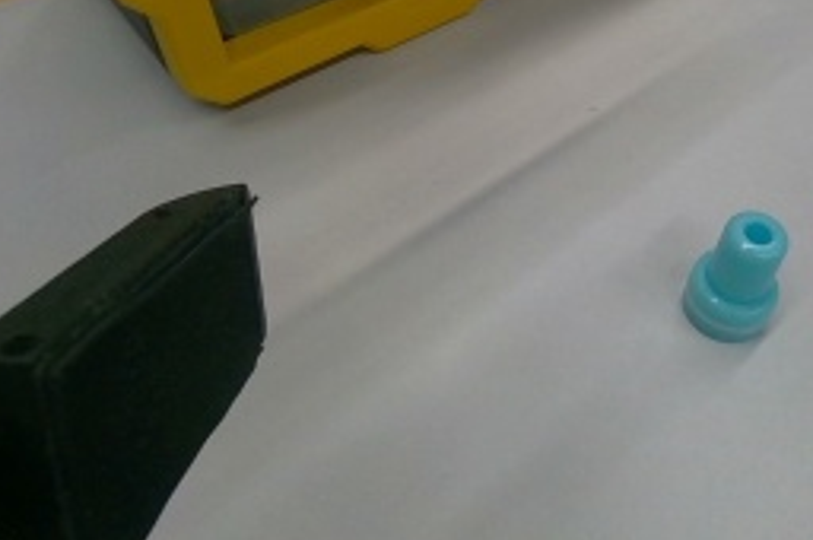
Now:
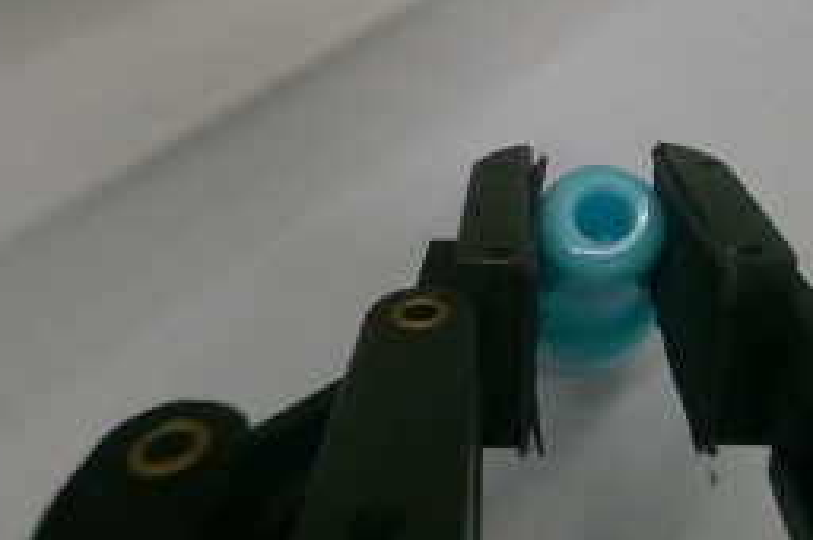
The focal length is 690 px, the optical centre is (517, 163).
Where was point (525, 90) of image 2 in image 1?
[668, 175]
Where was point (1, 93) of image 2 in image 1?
[351, 176]
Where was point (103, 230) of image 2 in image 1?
[429, 254]
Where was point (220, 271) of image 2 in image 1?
[503, 277]
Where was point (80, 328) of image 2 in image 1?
[430, 307]
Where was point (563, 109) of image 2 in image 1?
[694, 187]
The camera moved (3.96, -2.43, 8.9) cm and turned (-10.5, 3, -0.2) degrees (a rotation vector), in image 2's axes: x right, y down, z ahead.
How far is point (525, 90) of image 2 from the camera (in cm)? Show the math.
In image 1: (668, 175)
Lens distortion: small
Corrected for the turn = (668, 175) rotated by (10.5, -3, 0.2) degrees = (632, 48)
Parallax in x = 632 - 525 = 107 px
Pixels from centre = 632 - 517 = 115 px
Depth = (focal length × move right - pixels from centre × move ahead) / parallax = (690 × 3.96 - 115 × 8.9) / 107 = (2732.4 - 1023.5) / 107 = 1708.9 / 107 = 16.0 cm
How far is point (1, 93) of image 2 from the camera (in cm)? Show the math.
In image 1: (351, 176)
Lens distortion: small
Corrected for the turn = (351, 176) rotated by (10.5, -3, 0.2) degrees = (310, 47)
Parallax in x = 310 - 1 = 309 px
Pixels from centre = 310 - 517 = -207 px
Depth = (focal length × move right - pixels from centre × move ahead) / parallax = (690 × 3.96 - (-207) × 8.9) / 309 = (2732.4 - (-1842.3)) / 309 = 4574.7 / 309 = 14.8 cm
